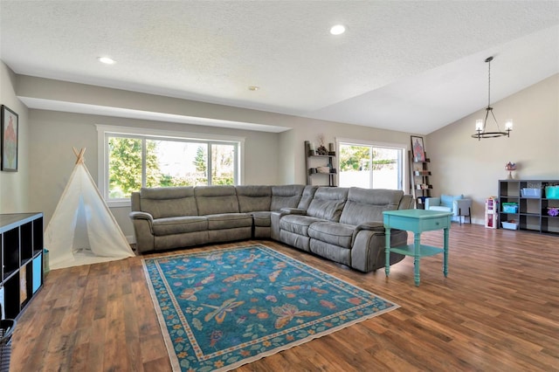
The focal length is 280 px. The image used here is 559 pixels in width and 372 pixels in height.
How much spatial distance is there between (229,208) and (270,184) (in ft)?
4.35

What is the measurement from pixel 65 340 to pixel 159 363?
787 millimetres

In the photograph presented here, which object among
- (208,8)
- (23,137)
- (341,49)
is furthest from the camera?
(23,137)

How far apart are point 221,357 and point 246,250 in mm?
2585

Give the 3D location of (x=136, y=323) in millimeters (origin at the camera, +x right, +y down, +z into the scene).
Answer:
(-1083, 1044, 2133)

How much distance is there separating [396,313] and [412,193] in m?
6.18

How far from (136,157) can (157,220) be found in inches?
54.4

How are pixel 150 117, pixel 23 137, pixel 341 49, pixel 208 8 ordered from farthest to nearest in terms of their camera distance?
pixel 150 117 → pixel 23 137 → pixel 341 49 → pixel 208 8

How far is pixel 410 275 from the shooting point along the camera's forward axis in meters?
3.18

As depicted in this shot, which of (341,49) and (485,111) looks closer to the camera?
(341,49)

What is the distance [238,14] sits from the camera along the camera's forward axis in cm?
231

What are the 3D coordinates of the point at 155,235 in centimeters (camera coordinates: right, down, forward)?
(-185, 73, 418)

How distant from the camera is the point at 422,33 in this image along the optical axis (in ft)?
8.70

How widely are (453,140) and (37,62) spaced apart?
850 cm

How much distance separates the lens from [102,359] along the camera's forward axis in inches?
67.1

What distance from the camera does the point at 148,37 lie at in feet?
8.69

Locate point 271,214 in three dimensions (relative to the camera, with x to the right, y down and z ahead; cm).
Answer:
(-15, 51, 505)

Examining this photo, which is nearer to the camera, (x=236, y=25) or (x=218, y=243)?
(x=236, y=25)

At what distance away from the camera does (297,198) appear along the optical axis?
5.43 m

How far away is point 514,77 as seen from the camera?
5.55 m

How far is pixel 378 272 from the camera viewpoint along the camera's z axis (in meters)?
3.30

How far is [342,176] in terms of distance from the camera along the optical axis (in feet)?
22.1

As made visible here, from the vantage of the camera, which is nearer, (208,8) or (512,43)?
(208,8)
